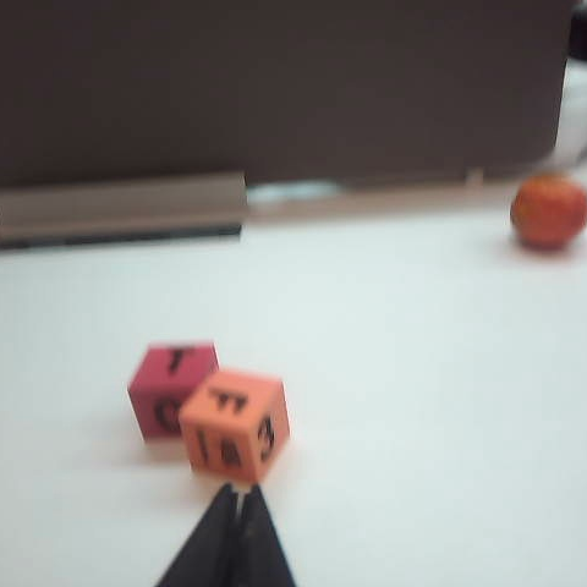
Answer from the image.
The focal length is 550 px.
Tell me the sideways distance I'd have to cover to line up with the orange cube at (237, 424). Use cm. Answer: left 2.9
Tell me the sideways distance I'd have to cover to line up with the red-pink cube at (170, 389). Use cm. Answer: left 7.9
What's the z-distance of the red-pink cube at (170, 389) from the camera? Use cm. Just the number. Answer: 37.6
What's the along-axis gap between the gripper tips and the orange cube at (237, 424)? Use cm. Just the number. Answer: 18.1
